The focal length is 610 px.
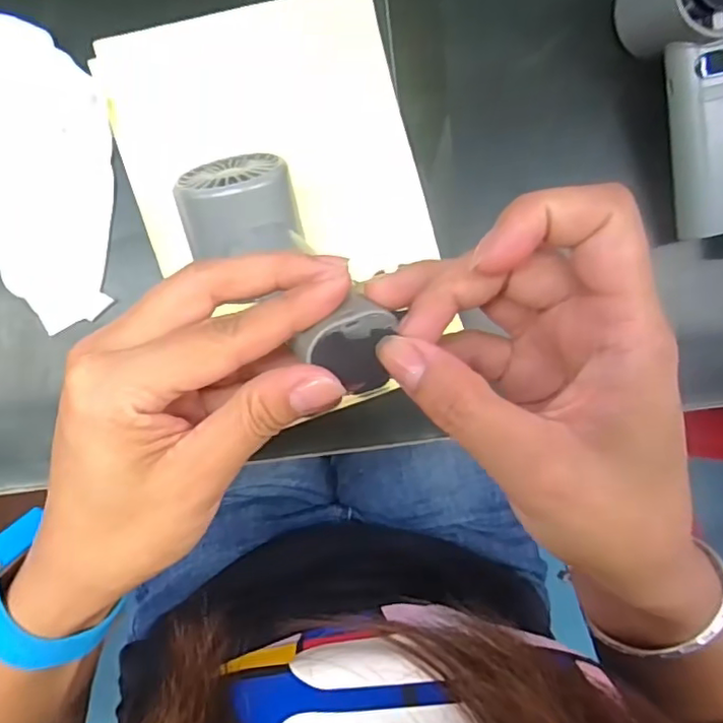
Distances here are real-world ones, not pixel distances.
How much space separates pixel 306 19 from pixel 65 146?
14.7 cm

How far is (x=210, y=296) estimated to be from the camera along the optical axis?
19.4 centimetres

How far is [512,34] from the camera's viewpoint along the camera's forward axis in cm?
35.9

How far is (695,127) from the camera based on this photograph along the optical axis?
0.346 metres

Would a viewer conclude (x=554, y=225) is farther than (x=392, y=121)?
No

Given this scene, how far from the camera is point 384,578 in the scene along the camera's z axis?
41.7cm

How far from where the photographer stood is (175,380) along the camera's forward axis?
0.578ft

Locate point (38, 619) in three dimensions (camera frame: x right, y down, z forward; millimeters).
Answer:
(-109, 87, 200)

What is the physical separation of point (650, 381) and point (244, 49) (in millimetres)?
277

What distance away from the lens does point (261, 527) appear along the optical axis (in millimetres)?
443

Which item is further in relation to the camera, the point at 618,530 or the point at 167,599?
the point at 167,599

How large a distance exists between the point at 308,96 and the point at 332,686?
293 millimetres

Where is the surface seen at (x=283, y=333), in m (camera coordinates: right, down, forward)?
(-0.024, -0.008, 0.184)

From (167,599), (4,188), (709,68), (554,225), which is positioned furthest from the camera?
(167,599)

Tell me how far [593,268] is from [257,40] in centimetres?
25.0

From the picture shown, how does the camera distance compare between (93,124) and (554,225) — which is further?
(93,124)

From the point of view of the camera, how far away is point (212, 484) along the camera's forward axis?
0.608ft

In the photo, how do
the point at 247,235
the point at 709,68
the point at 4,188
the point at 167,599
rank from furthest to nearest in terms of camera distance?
1. the point at 167,599
2. the point at 709,68
3. the point at 4,188
4. the point at 247,235

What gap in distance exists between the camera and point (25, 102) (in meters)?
0.303

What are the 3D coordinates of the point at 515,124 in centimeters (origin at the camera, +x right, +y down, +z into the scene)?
(8.9, -13.8, 36.0)

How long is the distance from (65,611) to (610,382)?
184mm

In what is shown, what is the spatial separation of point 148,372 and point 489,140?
0.862ft

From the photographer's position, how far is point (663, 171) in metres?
0.365
